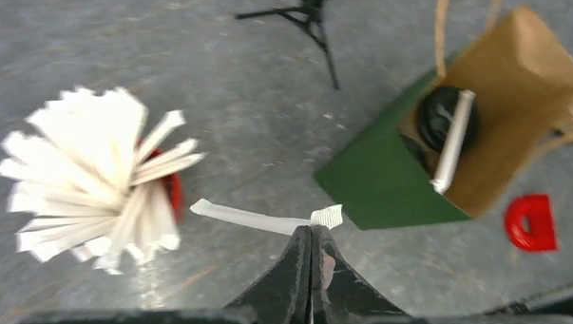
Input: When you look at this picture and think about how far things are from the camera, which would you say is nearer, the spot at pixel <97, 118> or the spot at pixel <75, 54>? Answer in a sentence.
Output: The spot at pixel <97, 118> is the nearer one.
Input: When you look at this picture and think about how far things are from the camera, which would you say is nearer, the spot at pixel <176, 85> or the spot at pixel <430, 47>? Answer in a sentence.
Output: The spot at pixel <176, 85> is the nearer one.
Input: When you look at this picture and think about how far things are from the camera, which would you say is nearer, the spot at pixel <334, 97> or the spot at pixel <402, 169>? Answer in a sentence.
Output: The spot at pixel <402, 169> is the nearer one.
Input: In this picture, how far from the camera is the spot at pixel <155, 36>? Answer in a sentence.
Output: I'd estimate 60.8 centimeters.
